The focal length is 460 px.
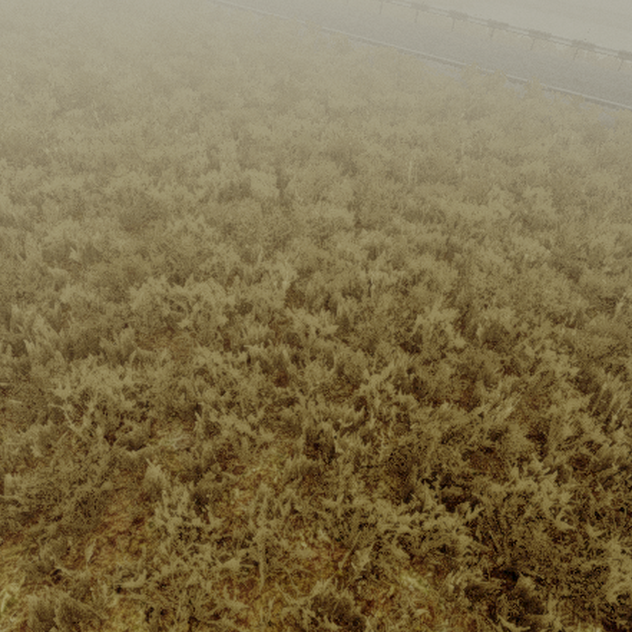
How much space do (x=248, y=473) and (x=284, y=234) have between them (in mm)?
3385

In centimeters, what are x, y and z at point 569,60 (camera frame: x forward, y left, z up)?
(1956, -1138, 1139)

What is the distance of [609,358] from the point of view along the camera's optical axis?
4.64 metres

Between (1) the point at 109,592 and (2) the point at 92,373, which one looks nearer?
(1) the point at 109,592

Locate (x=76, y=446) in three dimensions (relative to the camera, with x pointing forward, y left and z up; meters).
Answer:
(3.92, 1.92, -1.06)

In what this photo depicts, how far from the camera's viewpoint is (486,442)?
3.80 metres

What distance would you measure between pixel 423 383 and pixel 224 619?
101 inches

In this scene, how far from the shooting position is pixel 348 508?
11.0 ft

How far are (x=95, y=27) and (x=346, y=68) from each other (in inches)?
263

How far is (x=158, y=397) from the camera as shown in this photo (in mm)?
3944

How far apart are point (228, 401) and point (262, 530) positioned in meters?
1.13

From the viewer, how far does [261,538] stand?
3.06m

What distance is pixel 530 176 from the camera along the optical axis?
840cm

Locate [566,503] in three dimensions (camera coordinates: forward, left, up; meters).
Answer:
(3.52, -2.03, -1.51)

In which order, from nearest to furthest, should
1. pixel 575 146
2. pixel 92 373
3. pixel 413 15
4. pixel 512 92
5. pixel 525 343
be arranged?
pixel 92 373 < pixel 525 343 < pixel 575 146 < pixel 512 92 < pixel 413 15

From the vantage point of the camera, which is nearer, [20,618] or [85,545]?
[20,618]

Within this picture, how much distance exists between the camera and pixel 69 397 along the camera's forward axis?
399cm

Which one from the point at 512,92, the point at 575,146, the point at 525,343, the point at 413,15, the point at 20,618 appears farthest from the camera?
the point at 413,15

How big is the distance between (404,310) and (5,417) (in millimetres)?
3748

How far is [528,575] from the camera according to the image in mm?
3329

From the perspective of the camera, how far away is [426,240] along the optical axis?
652 centimetres

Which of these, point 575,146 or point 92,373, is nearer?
point 92,373

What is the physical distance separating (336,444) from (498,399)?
1708 mm
